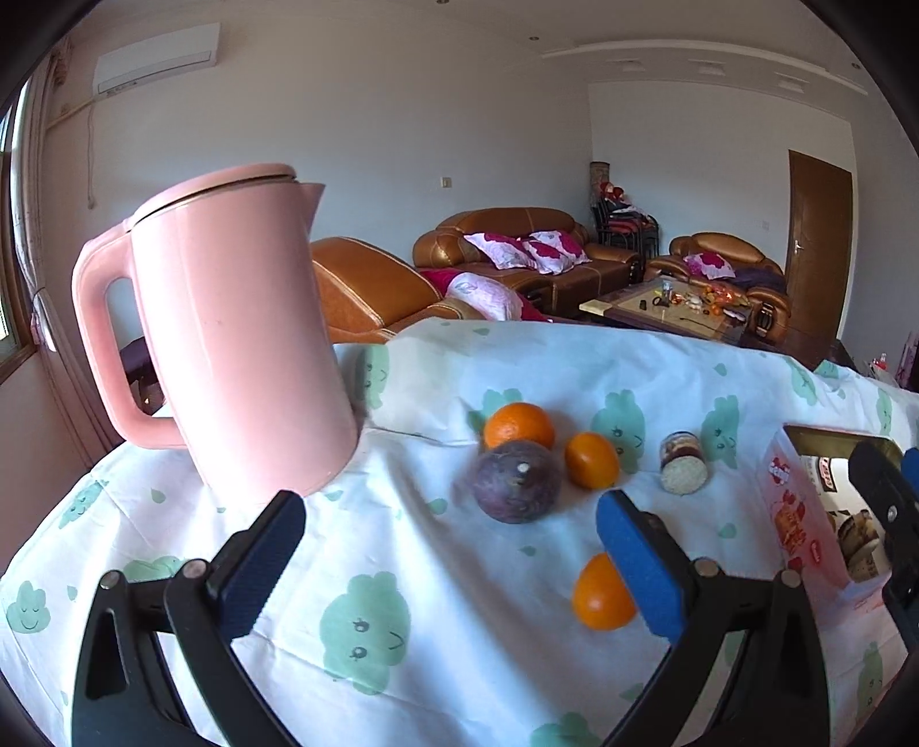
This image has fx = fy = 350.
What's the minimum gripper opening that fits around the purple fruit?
4.8 cm.

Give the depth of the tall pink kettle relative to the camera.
14.7 cm.

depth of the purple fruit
17.4 cm.

